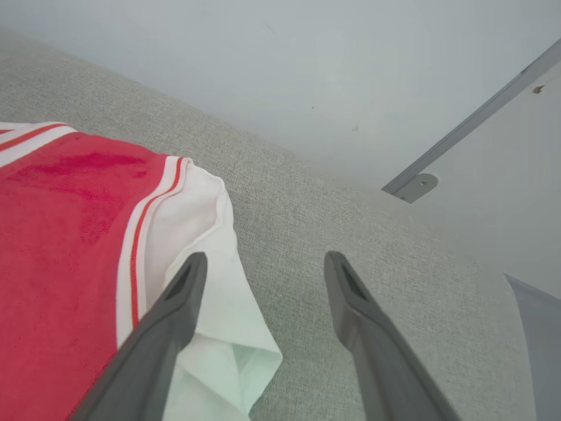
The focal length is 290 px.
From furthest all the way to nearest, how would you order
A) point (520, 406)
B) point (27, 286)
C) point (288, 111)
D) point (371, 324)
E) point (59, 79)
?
point (288, 111) → point (520, 406) → point (59, 79) → point (27, 286) → point (371, 324)

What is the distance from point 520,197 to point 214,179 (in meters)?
0.533

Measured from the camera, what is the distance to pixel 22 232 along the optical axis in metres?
0.147

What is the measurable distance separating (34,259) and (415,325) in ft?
0.892

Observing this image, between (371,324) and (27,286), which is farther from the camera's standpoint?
(27,286)

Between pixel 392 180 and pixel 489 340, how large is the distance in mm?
261

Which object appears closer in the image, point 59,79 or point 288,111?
point 59,79

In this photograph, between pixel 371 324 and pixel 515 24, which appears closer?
pixel 371 324

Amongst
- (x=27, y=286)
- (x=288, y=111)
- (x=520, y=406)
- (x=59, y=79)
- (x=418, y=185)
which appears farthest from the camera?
(x=418, y=185)

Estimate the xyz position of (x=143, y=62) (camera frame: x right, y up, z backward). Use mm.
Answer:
(-169, 183, -339)

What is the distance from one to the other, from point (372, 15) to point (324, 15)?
0.147 feet

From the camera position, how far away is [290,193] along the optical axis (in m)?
0.250

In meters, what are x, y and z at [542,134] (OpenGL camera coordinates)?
(0.344, 0.100, -0.392)

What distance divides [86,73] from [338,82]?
0.255 metres

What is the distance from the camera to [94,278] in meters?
0.149

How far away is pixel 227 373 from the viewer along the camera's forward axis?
153 mm

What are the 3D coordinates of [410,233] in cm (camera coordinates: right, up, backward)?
(12.7, -2.2, -29.5)

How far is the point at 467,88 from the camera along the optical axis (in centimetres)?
32.3

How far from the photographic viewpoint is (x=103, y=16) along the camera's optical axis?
0.981ft

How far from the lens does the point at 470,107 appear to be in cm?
34.1

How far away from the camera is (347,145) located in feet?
1.333

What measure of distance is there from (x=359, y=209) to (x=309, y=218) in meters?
0.060

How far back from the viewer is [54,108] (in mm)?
199
